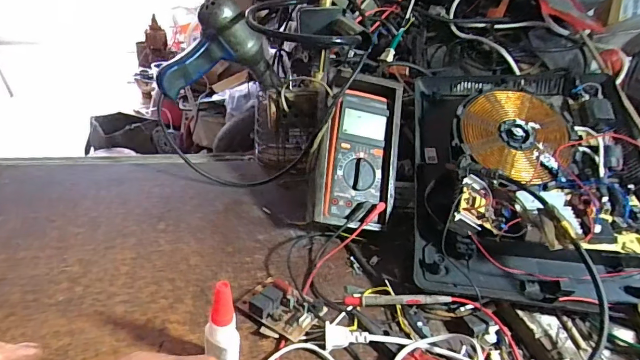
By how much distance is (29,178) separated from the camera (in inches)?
21.87

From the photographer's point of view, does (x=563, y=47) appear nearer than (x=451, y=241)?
No

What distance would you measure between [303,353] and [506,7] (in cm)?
90.6

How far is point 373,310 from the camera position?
455 mm

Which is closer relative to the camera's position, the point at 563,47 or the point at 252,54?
the point at 252,54

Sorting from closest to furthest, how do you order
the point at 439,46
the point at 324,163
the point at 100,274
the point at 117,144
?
the point at 100,274 → the point at 324,163 → the point at 439,46 → the point at 117,144

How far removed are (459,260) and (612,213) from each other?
0.646 feet

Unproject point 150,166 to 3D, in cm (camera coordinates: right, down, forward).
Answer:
(-25.5, -2.0, 61.9)

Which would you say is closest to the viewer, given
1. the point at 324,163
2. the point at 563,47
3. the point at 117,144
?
the point at 324,163

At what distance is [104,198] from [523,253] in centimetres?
53.2

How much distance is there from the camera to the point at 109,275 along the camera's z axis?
1.468ft

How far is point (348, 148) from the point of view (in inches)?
21.55

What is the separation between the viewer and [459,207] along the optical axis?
1.557 ft

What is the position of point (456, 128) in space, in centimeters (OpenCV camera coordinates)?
(18.7, -7.0, 56.4)

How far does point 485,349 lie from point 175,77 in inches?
19.22

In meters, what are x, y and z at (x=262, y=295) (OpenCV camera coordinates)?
(-0.059, 0.119, 0.422)

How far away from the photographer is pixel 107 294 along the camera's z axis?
1.386 ft

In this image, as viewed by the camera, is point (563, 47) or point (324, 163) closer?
point (324, 163)

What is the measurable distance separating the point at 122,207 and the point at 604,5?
1.072 m

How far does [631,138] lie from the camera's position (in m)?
0.583

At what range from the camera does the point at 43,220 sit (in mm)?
496

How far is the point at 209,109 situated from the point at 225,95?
0.105m

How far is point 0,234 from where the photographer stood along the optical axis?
0.471 metres
